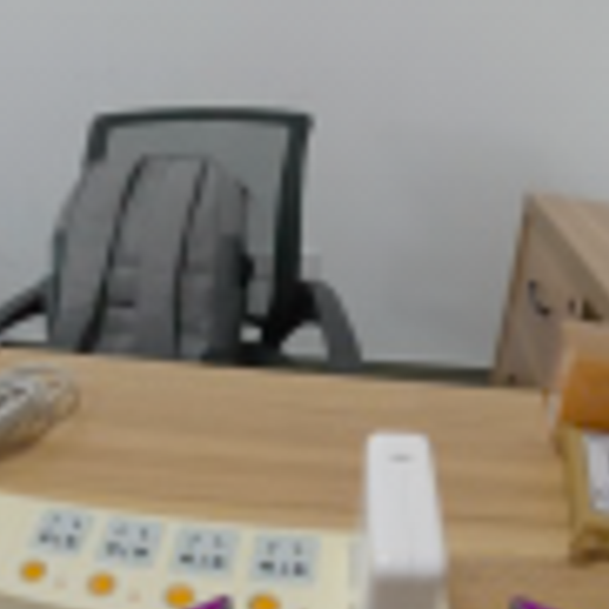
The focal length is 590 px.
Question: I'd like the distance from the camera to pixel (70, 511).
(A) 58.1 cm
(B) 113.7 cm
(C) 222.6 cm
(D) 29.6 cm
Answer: D

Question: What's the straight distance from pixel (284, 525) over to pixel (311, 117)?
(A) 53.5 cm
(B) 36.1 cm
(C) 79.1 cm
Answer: C

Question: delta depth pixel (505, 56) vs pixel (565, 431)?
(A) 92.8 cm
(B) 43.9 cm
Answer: A

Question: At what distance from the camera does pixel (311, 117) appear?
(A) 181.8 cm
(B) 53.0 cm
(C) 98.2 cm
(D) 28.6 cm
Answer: C

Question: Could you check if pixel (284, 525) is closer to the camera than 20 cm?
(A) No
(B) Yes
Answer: A

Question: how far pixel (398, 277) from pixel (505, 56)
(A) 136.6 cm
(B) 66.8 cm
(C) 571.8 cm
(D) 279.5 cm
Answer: B

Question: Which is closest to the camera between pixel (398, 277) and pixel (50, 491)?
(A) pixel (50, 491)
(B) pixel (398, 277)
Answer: A

